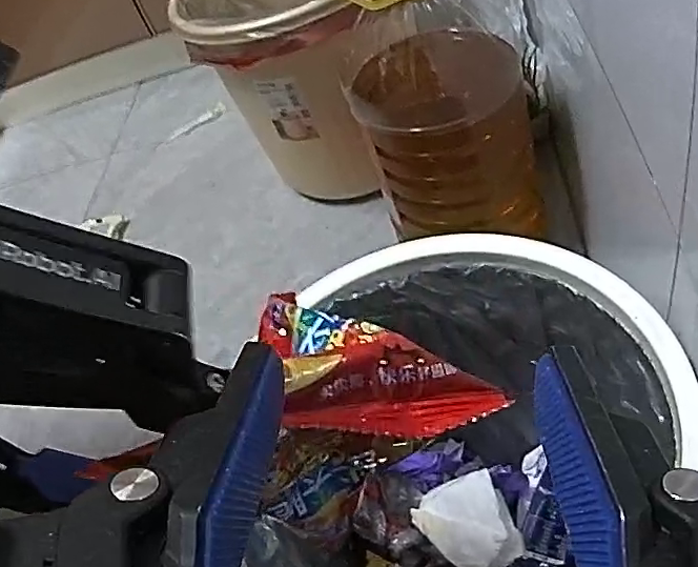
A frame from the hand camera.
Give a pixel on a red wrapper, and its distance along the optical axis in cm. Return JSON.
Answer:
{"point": [382, 381], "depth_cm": 15.9}
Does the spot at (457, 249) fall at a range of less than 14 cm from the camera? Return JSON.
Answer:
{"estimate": false}
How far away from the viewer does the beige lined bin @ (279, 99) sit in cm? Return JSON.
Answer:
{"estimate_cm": 63.6}
